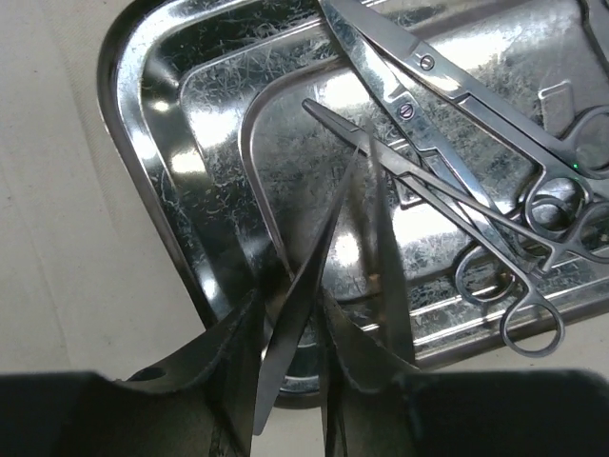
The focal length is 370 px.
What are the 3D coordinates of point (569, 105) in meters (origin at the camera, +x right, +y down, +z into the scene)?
(0.096, -0.047, 0.136)

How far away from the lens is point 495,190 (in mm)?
144

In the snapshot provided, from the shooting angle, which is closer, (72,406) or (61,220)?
(72,406)

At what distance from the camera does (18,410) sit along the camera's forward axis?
31 millimetres

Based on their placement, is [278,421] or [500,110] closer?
[500,110]

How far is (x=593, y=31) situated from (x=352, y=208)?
10.4cm

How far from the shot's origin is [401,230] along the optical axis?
0.147 metres

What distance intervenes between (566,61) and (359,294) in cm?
11.5

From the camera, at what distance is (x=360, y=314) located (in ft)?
0.515

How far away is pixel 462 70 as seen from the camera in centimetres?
13.0

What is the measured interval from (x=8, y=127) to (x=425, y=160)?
0.151m

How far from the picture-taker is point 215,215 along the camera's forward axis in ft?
0.466

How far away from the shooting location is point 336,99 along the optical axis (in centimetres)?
13.3

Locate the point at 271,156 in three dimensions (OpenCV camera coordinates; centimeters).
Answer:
(-1.4, -2.8, 13.7)

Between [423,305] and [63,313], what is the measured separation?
15.0 centimetres

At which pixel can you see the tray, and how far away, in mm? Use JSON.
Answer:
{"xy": [191, 162], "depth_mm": 136}

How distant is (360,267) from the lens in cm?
15.0

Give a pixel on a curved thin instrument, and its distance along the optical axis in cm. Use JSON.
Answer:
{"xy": [249, 153], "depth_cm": 13.6}

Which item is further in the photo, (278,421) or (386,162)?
(278,421)
